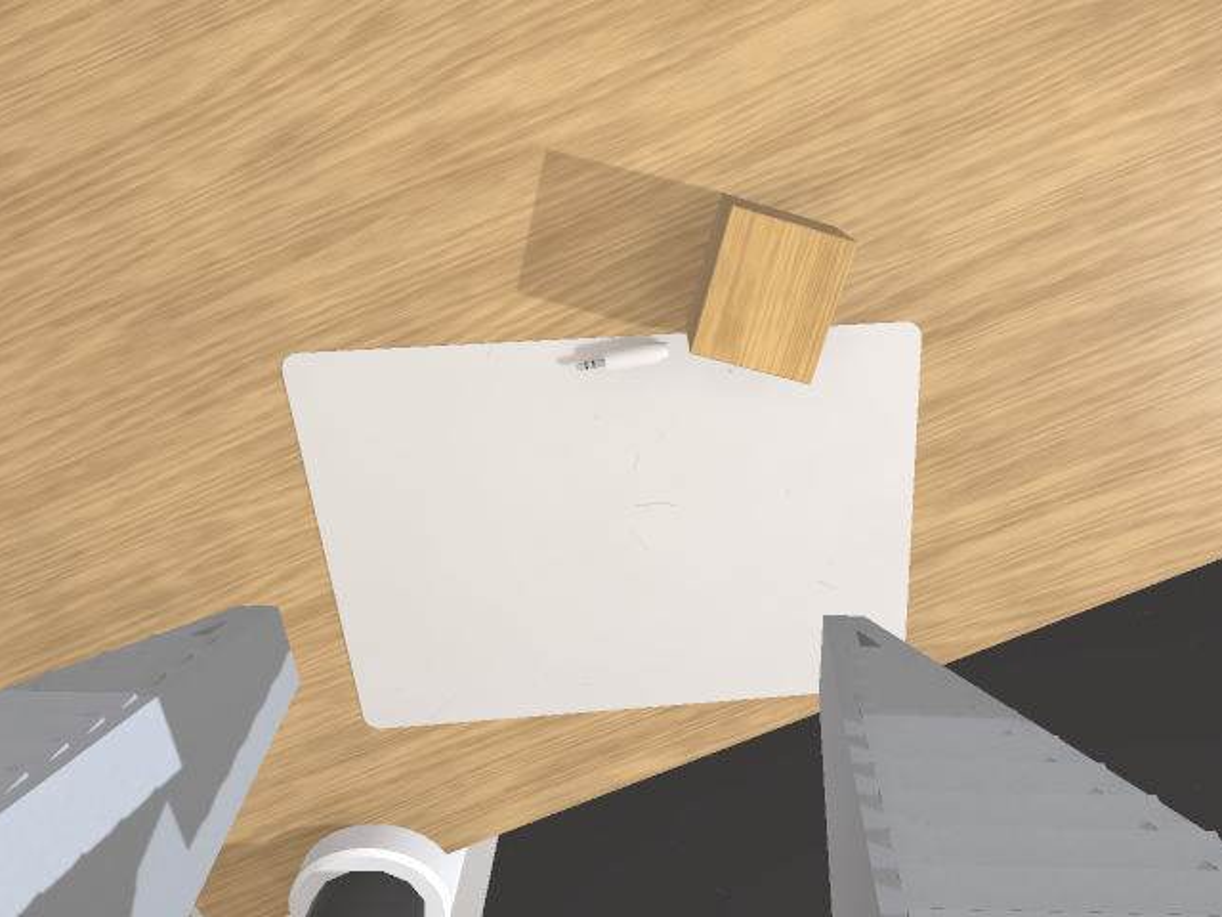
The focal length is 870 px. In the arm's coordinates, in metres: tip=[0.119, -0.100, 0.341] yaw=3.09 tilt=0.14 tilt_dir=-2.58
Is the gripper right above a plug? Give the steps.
Plug: pixel (629, 356)
Where the gripper would land: (623, 248)
Offset right in the picture ≈ 0.001 m
Offset up in the picture ≈ -0.048 m
Picture right, in the arm's axes = (cos(yaw), sin(yaw)) = (cos(3.09), sin(3.09)) = (-0.999, 0.052)
Picture up, in the arm's axes = (-sin(yaw), cos(yaw)) = (-0.052, -0.999)
Move = offset right × picture right + offset up × picture up = 0.001 × (-0.999, 0.052) + (-0.048) × (-0.052, -0.999) = (0.001, 0.048) m
Goal = tip + move = (0.119, -0.100) + (0.001, 0.048) = (0.120, -0.052) m
Length of the move = √(0.001² + 0.048²) = 0.048 m
Lined up (within 0.02 m)? 0.048 ≥ 0.02, so no
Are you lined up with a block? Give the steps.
Block: pixel (768, 289)
Where the gripper would land: (623, 248)
Offset right in the picture ≈ 0.060 m
Offset up in the picture ≈ -0.009 m
Picture right, in the arm's axes = (cos(yaw), sin(yaw)) = (cos(3.09), sin(3.09)) = (-0.999, 0.052)
Picture up, in the arm's axes = (-sin(yaw), cos(yaw)) = (-0.052, -0.999)
Move = offset right × picture right + offset up × picture up = 0.060 × (-0.999, 0.052) + (-0.009) × (-0.052, -0.999) = (-0.059, 0.012) m
Goal = tip + move = (0.119, -0.100) + (-0.059, 0.012) = (0.060, -0.088) m
Length of the move = √((-0.059)² + 0.012²) = 0.060 m
Lined up (within 0.02 m)? 0.060 ≥ 0.02, so no
